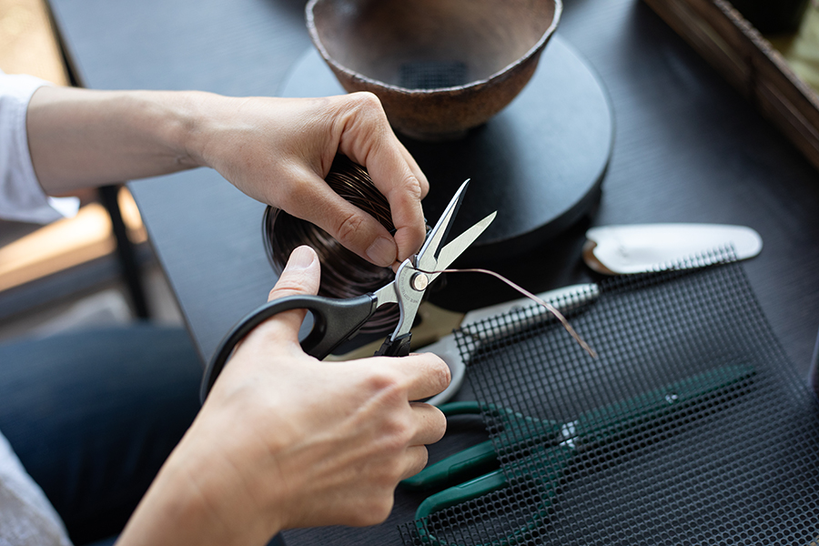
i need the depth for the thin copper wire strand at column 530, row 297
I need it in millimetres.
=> approx. 401 millimetres
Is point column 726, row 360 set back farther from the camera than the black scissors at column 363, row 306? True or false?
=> true
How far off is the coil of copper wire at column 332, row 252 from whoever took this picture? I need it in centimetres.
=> approx. 40.4 centimetres
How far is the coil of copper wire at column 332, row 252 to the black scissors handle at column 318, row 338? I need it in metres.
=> approx. 0.080 metres
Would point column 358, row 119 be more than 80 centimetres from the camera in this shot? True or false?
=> false
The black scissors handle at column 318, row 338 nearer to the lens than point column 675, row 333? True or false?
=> true
